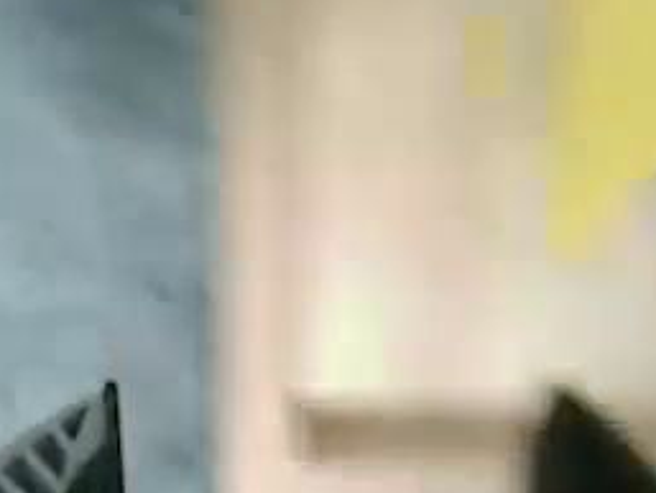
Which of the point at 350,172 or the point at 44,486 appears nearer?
the point at 44,486

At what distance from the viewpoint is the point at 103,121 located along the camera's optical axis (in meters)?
0.140

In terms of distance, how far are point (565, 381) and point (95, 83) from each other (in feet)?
0.255

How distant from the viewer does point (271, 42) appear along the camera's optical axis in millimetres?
130

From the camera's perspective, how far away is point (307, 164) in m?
0.141

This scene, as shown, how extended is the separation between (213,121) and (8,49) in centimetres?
2.6

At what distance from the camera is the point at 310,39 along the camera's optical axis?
0.133 m

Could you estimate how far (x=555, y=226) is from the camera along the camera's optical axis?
0.151 meters

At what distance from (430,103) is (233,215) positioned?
2.7cm

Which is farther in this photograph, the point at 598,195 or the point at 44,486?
the point at 598,195

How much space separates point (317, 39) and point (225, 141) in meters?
0.017

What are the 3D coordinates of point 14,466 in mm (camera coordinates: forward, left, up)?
(109, 30, -21)

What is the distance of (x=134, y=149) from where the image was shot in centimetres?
14.3

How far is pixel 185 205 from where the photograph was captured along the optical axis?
14.9 centimetres

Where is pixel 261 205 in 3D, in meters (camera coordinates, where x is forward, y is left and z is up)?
(0.140, 0.008, 0.005)

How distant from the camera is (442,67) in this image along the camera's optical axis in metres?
0.137

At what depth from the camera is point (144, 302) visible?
15.5cm

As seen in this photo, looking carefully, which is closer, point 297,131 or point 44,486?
point 44,486

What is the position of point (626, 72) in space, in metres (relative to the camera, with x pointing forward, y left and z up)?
(0.133, -0.033, 0.019)

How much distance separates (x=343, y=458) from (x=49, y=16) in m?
0.072
